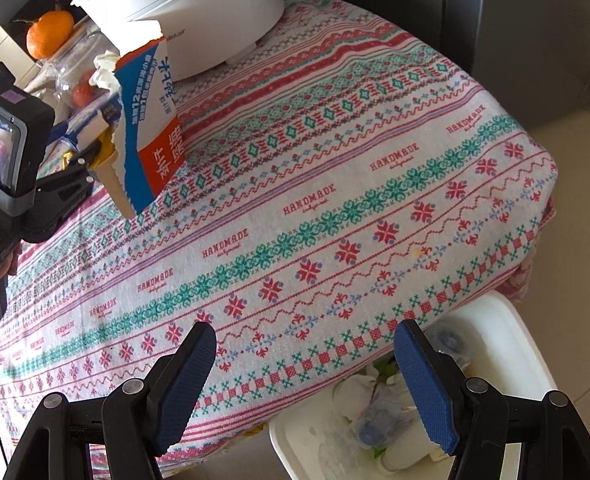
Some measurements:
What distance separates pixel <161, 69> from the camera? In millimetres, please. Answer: 155 mm
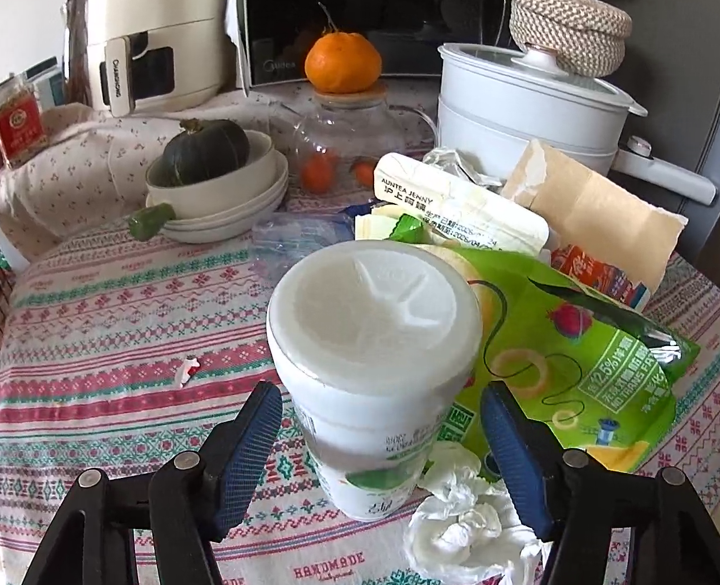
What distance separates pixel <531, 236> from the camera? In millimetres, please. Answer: 137 mm
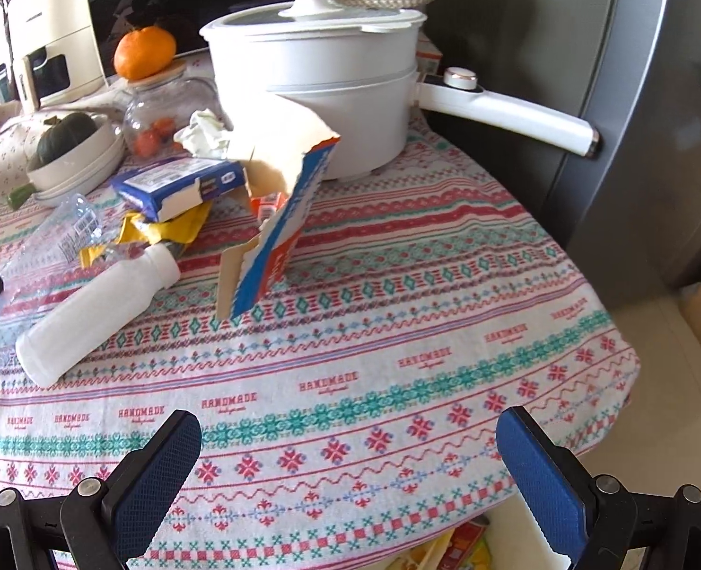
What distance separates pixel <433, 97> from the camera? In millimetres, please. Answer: 300 mm
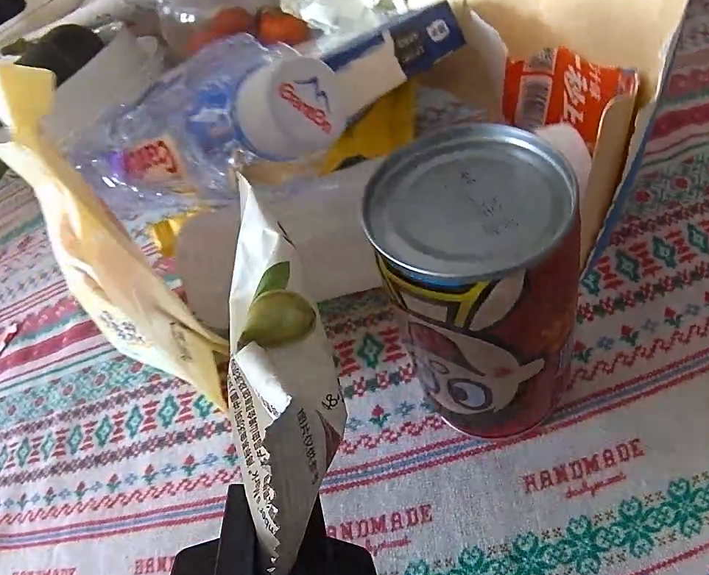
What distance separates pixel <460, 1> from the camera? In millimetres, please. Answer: 225 mm
